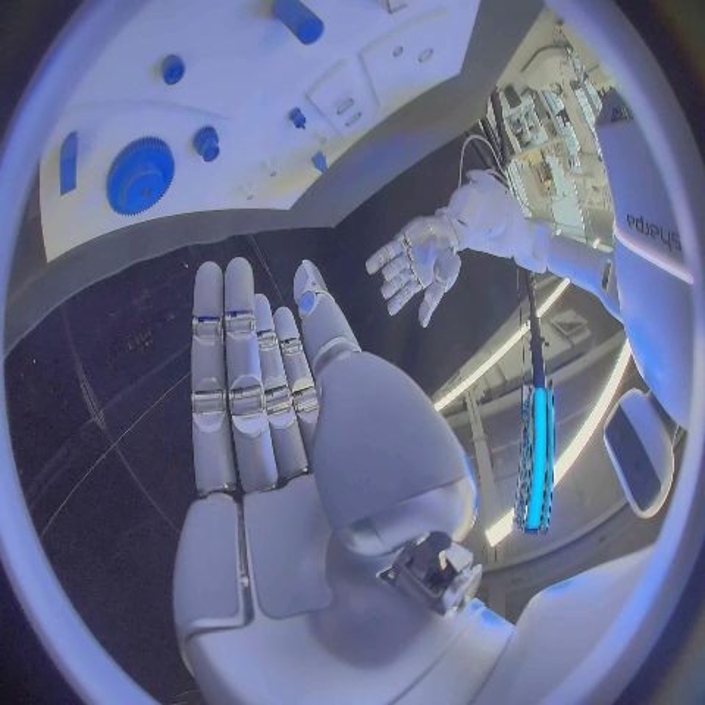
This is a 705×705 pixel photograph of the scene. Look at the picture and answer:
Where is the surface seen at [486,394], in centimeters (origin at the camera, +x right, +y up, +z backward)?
(238.7, -57.5, -281.7)

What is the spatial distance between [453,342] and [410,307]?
1.300 feet

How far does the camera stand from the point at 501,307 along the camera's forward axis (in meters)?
1.20

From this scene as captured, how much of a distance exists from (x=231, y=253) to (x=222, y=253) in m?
0.04

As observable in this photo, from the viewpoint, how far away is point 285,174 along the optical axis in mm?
252

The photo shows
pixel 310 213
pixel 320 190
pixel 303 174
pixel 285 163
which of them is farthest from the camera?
pixel 310 213

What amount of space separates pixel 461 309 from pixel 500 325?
0.44 metres

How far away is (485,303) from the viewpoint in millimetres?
1163

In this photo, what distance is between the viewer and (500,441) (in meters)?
2.10

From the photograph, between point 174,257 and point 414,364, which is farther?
point 414,364

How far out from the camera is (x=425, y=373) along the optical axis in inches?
47.71

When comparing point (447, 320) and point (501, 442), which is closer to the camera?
point (447, 320)

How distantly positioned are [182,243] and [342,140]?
0.28m

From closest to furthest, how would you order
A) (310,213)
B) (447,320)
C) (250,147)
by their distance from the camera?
(250,147), (310,213), (447,320)

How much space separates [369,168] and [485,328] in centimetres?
125.8

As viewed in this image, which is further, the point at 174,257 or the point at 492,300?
the point at 492,300

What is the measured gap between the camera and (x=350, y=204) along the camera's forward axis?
0.64 meters

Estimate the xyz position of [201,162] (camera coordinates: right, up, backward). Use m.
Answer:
(-0.141, 0.149, -0.129)

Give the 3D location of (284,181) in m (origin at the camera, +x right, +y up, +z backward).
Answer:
(-0.100, 0.223, -0.269)

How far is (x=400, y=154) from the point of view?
1.409 ft

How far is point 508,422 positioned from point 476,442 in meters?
0.67

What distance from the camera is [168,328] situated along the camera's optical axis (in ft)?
1.66

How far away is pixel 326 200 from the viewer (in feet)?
1.52
